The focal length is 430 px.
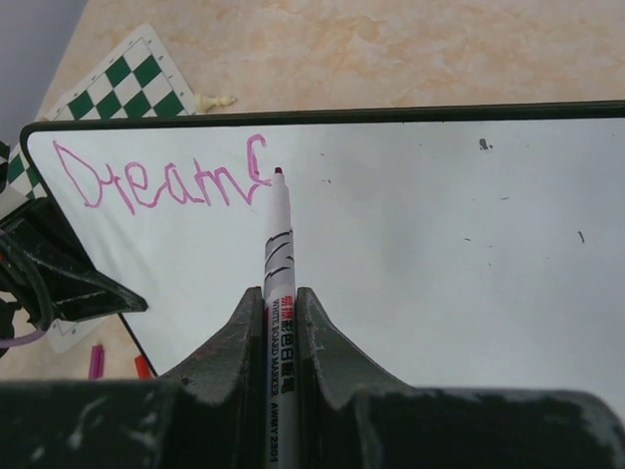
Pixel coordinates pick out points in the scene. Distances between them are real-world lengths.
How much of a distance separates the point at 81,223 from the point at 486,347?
0.293m

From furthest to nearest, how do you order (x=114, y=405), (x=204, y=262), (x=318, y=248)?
(x=204, y=262), (x=318, y=248), (x=114, y=405)

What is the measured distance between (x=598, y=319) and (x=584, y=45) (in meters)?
0.296

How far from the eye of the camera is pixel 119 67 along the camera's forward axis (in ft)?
1.929

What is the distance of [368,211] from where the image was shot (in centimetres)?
22.4

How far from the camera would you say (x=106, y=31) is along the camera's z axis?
61.2 cm

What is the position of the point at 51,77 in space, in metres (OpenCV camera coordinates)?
(-0.427, -0.257, 0.680)

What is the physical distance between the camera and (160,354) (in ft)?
1.314

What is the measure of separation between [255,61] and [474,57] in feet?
0.806

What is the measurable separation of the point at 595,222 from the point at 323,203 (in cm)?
12.4

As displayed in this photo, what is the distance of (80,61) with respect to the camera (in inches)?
24.33

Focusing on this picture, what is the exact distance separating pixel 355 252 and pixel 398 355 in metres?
0.091

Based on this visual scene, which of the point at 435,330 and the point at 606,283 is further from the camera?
the point at 435,330

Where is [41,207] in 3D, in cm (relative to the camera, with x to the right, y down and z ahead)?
(-22.2, -2.2, 34.1)

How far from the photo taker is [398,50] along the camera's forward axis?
1.494 feet

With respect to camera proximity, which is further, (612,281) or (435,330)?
(435,330)

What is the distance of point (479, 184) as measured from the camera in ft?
0.640

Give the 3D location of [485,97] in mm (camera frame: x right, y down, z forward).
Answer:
(164, -131, 416)

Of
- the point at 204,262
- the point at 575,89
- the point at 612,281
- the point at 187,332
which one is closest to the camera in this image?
the point at 612,281

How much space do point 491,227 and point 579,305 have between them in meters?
0.063

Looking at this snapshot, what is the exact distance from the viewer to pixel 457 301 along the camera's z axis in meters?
0.242

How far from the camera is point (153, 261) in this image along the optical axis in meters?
0.314

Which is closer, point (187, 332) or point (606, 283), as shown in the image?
point (606, 283)
